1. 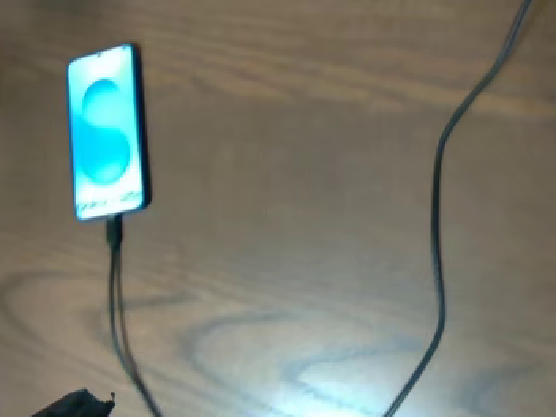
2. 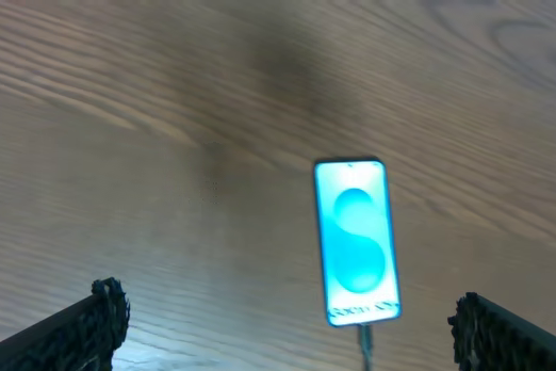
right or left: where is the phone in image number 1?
left
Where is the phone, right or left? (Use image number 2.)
right
